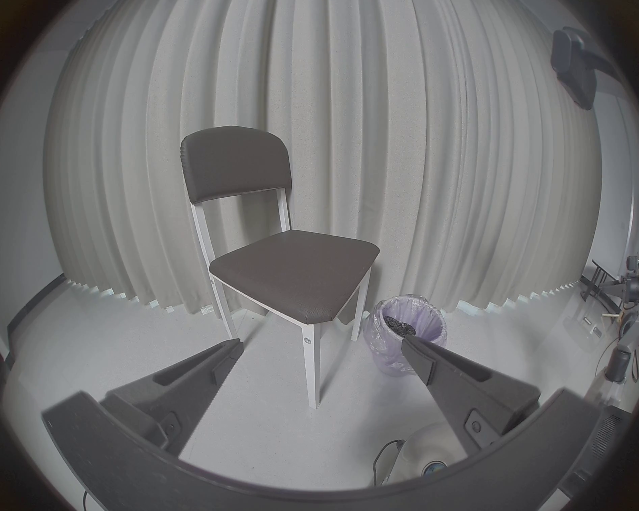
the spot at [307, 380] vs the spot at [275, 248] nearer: the spot at [307, 380]
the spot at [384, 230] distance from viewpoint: 683 mm
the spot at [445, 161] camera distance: 506 mm
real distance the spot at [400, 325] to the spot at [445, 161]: 613 mm
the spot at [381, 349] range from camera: 488 mm
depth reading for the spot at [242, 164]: 456 mm
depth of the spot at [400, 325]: 549 mm
